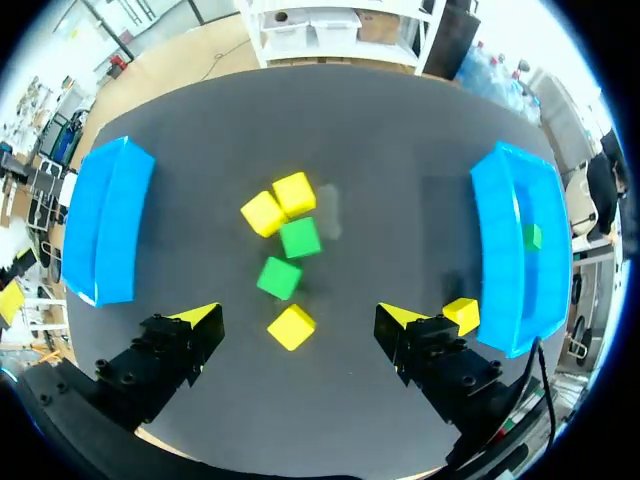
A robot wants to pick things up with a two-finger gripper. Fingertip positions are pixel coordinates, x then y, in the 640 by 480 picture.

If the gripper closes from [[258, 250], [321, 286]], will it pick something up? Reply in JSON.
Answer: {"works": true}

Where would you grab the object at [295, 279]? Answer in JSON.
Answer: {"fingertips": [[259, 265], [309, 289]]}

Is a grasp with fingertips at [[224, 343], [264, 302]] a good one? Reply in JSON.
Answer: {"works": false, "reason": "misses"}

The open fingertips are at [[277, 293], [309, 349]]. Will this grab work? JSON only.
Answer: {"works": false, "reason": "blocked"}

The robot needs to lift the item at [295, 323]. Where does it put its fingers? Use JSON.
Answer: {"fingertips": [[271, 341], [317, 300]]}

